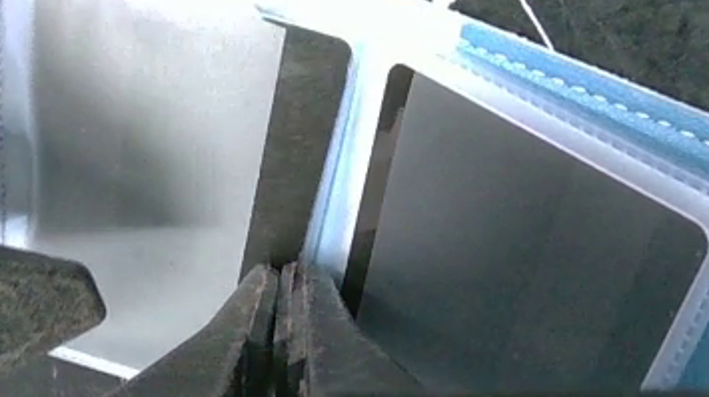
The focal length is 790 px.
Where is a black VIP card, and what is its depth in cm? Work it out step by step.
Pixel: (512, 270)
Edges: (361, 196), (656, 352)
Size in the image = sqrt((656 - 361)^2 + (352 - 196)^2) = 334 px
Physical size: about 5.1 cm
Distance = focal length * physical size / size in the image = 790 * 5.1 / 334 = 12.1 cm
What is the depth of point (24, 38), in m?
0.148
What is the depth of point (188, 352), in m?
0.098
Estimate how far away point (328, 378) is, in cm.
8.8
